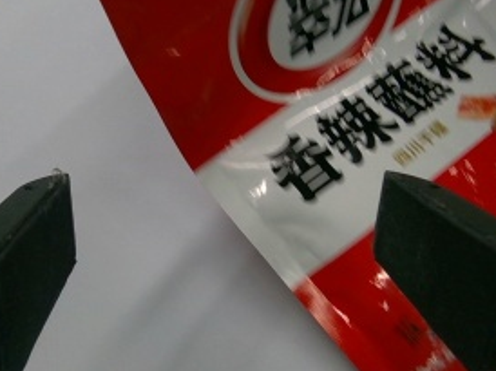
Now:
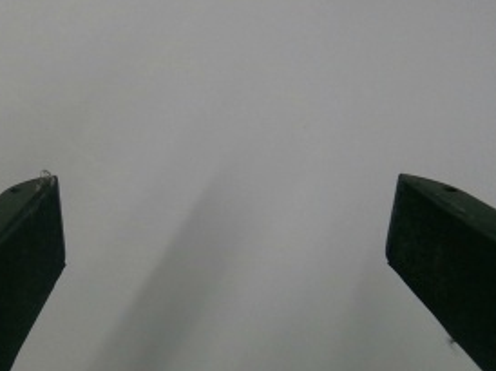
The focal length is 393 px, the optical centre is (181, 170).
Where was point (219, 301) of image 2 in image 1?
[160, 343]
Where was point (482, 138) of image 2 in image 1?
hidden
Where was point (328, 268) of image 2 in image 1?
[268, 327]
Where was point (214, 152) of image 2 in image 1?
[184, 204]
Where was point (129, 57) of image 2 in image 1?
[130, 114]
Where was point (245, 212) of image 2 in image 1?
[200, 263]
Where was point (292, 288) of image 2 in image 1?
[229, 341]
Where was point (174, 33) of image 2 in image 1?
hidden
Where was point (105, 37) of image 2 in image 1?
[115, 96]
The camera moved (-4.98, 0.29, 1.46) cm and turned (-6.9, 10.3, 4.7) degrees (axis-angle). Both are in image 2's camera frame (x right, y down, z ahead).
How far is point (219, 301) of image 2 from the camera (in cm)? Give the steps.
Same point in image 1: (160, 343)
Lens distortion: small
Without the rotation = (160, 343) rotated by (6.9, -10.3, -4.7) degrees = (102, 296)
Disparity in x = 102 − 219 = -117 px
Pixels from centre = 102 − 181 = -79 px
Depth = (focal length × move right − pixels from centre × move ahead) ÷ disparity = (393 × (-4.98) − (-79) × 1.46) ÷ (-117) = (-1957.14 − (-115.34)) ÷ (-117) = -1841.8 ÷ (-117) = 15.7 cm
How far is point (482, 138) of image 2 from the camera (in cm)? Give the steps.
Same point in image 1: hidden, so can't triangulate
Depth ≈ 18.2 cm
